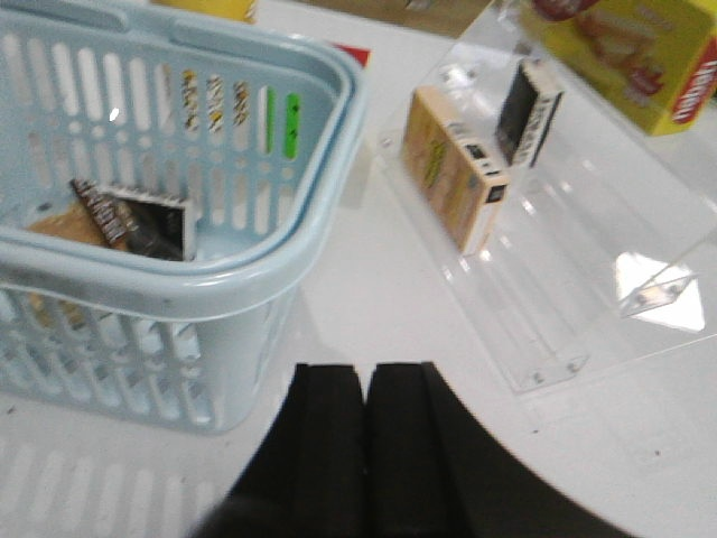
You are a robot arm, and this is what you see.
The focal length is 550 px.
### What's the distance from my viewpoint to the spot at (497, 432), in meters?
0.393 m

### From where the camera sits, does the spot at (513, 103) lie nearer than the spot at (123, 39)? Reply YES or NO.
NO

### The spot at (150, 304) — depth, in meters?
0.218 m

